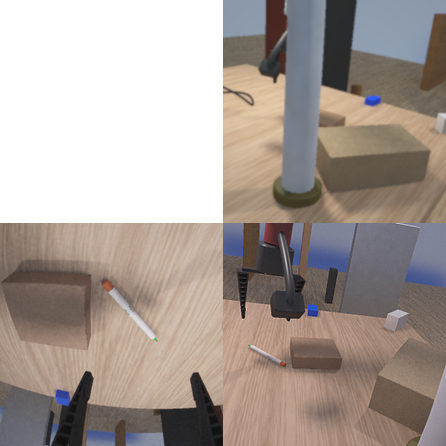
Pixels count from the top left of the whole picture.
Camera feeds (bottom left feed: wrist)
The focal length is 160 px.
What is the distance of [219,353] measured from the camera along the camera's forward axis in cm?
23.0

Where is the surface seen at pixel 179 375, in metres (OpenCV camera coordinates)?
(0.134, 0.085, 0.284)

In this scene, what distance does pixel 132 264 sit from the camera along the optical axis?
147mm

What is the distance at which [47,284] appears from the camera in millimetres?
140

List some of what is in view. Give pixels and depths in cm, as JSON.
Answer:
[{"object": "box", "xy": [50, 307], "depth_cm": 15.9}, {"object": "block", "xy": [63, 397], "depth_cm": 35.8}, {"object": "pen", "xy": [128, 309], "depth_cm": 17.6}]

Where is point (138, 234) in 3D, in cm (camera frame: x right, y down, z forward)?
(2.2, -9.5, 12.4)

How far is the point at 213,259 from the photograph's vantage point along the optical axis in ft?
0.413

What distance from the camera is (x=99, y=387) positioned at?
1.100 feet

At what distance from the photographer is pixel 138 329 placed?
0.207 metres

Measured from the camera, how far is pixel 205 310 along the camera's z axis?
173mm

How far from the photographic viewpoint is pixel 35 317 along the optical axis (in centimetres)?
17.1

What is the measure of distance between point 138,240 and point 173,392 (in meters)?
0.344
